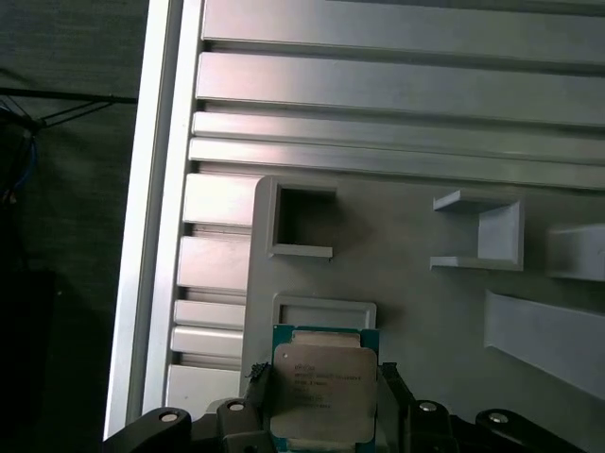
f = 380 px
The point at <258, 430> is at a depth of 9 cm.
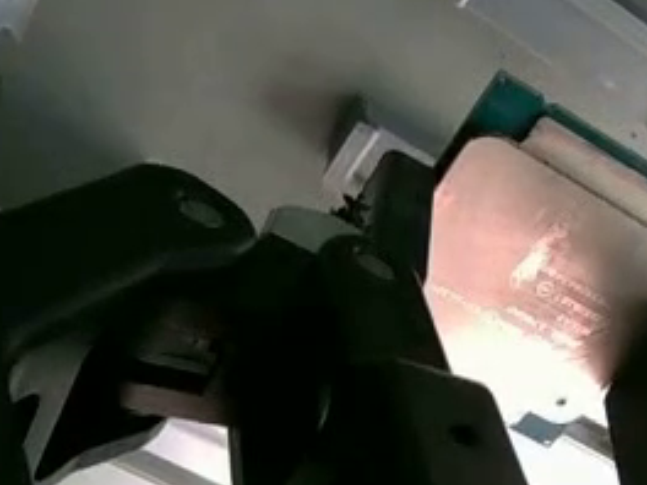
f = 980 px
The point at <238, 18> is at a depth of 21 cm.
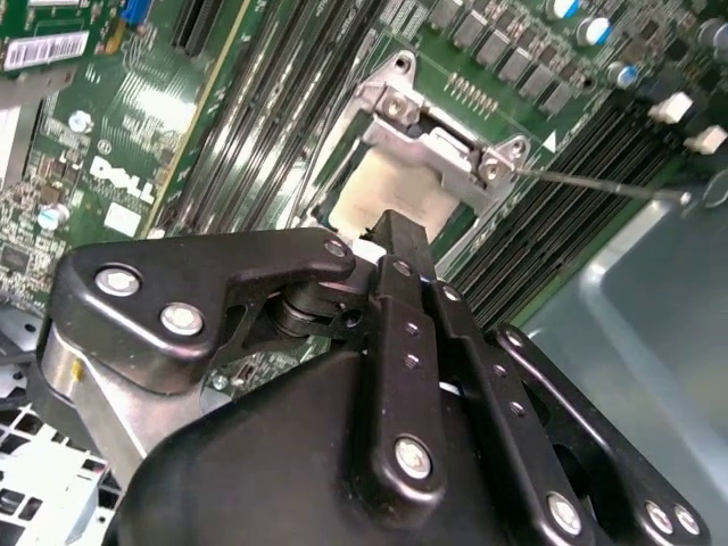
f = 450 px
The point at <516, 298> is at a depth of 21 cm.
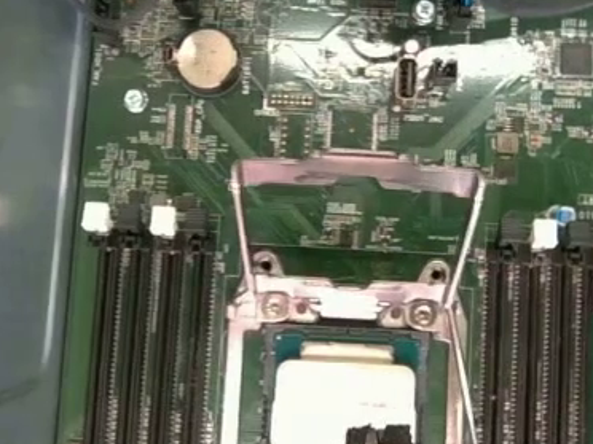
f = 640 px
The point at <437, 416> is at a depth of 20 cm.
